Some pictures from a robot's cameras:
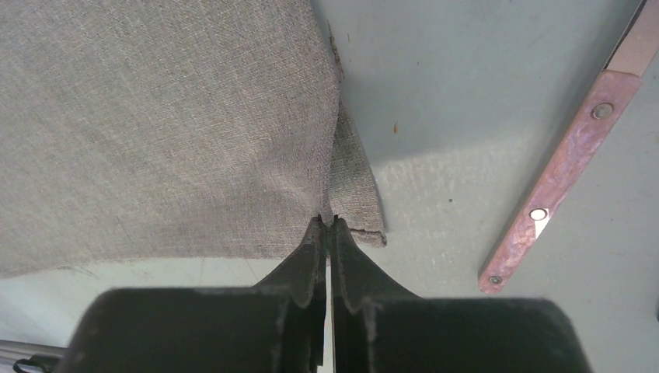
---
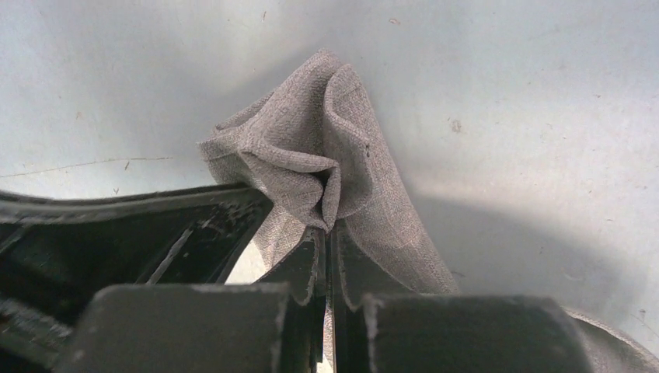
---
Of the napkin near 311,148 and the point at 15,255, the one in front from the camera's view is the point at 15,255.
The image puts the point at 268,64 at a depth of 6 in.
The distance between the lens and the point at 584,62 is 5 in.
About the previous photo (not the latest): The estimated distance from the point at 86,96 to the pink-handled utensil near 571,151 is 9 in.
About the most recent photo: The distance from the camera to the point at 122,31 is 7 in.
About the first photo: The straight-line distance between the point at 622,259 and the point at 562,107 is 3 in.
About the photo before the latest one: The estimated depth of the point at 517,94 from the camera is 5 in.
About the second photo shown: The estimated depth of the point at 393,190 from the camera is 6 in.
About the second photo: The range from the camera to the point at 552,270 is 7 in.
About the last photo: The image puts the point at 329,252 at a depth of 4 in.
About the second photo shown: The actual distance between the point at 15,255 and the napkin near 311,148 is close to 4 in.
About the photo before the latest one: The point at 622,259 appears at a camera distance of 6 in.
